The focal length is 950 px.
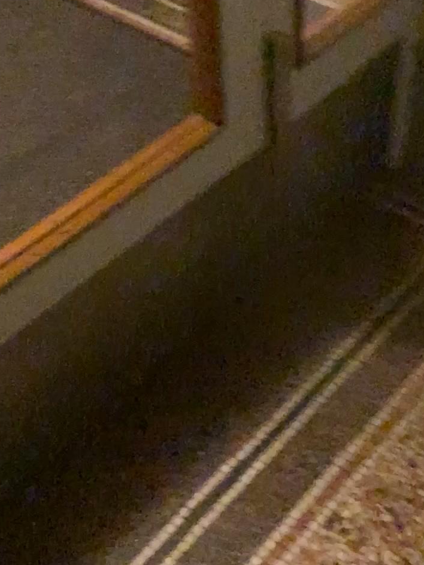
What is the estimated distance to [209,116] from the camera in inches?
64.2

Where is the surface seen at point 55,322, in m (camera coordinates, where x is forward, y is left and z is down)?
(1.35, 0.22, 0.06)

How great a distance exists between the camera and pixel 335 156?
5.61 feet

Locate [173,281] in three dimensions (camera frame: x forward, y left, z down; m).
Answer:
(1.52, 0.06, 0.00)

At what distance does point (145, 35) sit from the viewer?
2.33m

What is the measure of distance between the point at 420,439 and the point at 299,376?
229 mm

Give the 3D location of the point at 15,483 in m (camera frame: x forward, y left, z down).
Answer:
(1.49, 0.30, 0.31)

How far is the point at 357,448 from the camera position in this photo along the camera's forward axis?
1530mm

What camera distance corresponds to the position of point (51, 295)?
1.31 meters

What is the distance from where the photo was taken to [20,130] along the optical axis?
6.93 feet

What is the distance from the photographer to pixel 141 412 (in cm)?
160

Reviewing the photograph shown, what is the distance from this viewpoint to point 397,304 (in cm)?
172

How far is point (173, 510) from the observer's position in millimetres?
1475
